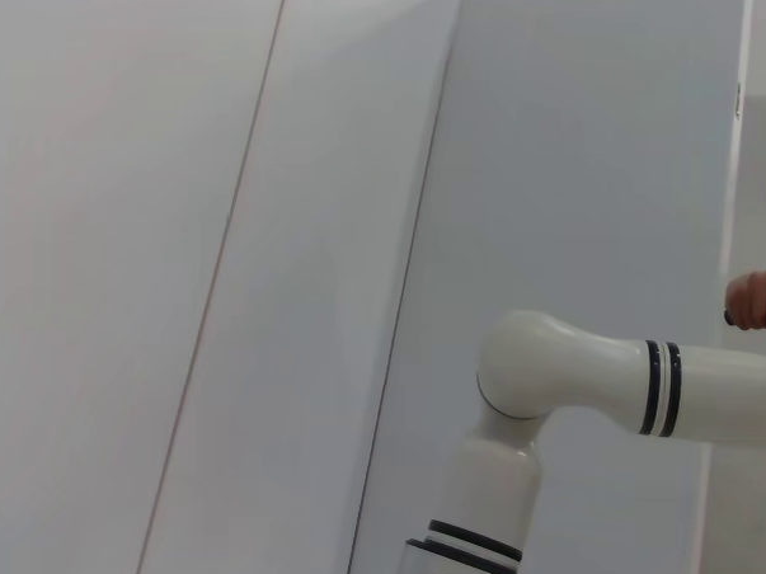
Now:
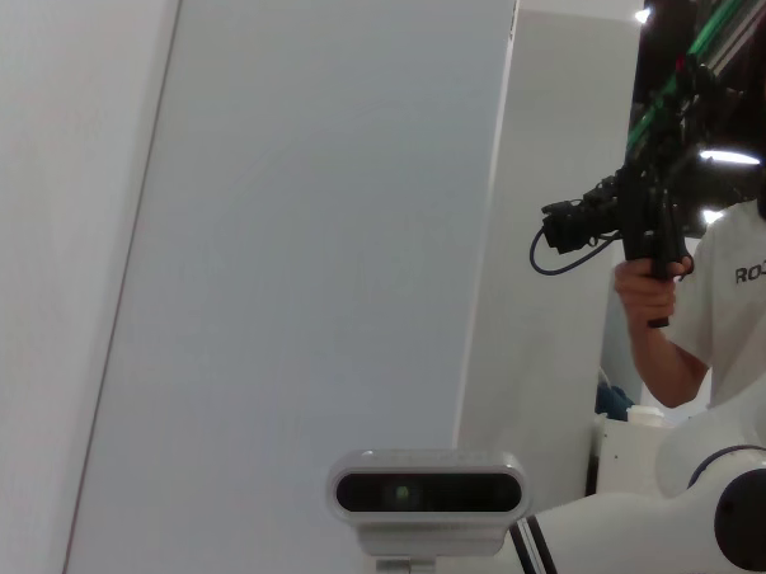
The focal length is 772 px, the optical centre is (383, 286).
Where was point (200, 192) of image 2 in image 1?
[452, 277]
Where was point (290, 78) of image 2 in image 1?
[527, 175]
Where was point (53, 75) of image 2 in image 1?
[340, 187]
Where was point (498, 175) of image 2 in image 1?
[757, 261]
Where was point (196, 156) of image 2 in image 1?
[448, 247]
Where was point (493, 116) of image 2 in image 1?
[723, 190]
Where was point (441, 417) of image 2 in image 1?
[686, 480]
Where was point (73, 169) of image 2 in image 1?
[353, 259]
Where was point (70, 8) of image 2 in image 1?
[352, 136]
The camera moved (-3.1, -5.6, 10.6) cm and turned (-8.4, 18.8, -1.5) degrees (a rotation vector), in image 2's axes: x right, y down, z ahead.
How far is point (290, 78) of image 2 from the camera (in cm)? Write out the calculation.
Same point in image 1: (527, 175)
Lens distortion: small
Without the rotation = (527, 175) rotated by (8.4, -18.8, 1.5) degrees = (276, 57)
Disparity in y = 57 − 78 = -21 px
Pixels from centre = 57 − 286 = -229 px
Depth = (focal length × move down − pixels from centre × move ahead) ÷ disparity = (772 × (-5.6) − (-229) × 10.6) ÷ (-21) = (-4323.2 − (-2427.4)) ÷ (-21) = -1895.8 ÷ (-21) = 90.3 cm
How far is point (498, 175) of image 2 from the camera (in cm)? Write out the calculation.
Same point in image 1: (757, 261)
Lens distortion: small
Without the rotation = (757, 261) rotated by (8.4, -18.8, 1.5) degrees = (483, 159)
Disparity in y = 159 − 175 = -16 px
Pixels from centre = 159 − 286 = -127 px
Depth = (focal length × move down − pixels from centre × move ahead) ÷ disparity = (772 × (-5.6) − (-127) × 10.6) ÷ (-16) = (-4323.2 − (-1346.2)) ÷ (-16) = -2977 ÷ (-16) = 186.1 cm
